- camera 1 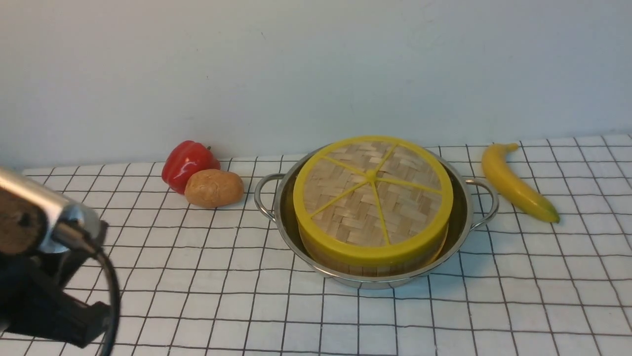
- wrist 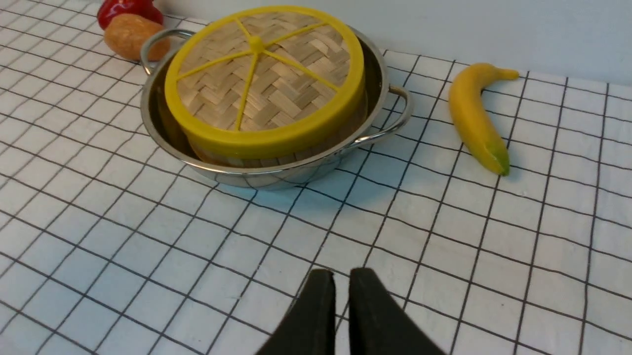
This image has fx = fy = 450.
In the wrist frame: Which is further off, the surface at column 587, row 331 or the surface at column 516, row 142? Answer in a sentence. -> The surface at column 516, row 142 is more distant.
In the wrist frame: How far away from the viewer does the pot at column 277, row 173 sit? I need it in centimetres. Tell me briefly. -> About 43.8 centimetres.
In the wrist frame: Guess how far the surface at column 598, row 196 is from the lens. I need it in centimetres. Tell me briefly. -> Around 46.2 centimetres.
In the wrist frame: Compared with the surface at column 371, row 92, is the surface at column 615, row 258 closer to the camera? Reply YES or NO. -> YES
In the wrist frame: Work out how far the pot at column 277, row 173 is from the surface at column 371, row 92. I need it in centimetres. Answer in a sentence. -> I get 14.9 centimetres.
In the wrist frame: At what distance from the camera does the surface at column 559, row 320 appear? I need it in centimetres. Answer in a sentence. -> It's about 38.7 centimetres away.
